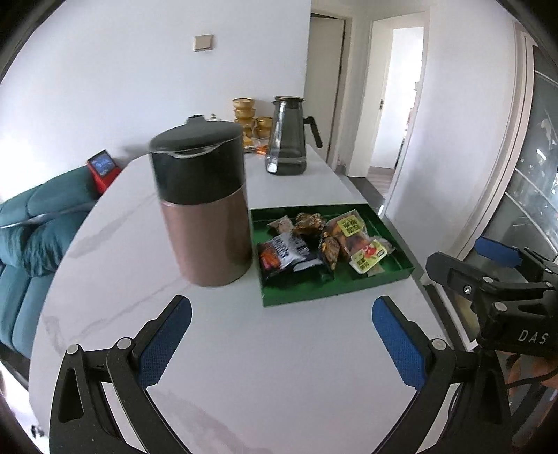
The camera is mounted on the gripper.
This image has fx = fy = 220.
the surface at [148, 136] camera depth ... 34.1 inches
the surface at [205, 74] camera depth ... 28.8 inches
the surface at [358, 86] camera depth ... 71.5 inches
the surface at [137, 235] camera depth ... 16.7 inches
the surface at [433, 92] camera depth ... 36.5 inches
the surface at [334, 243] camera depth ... 15.5 inches
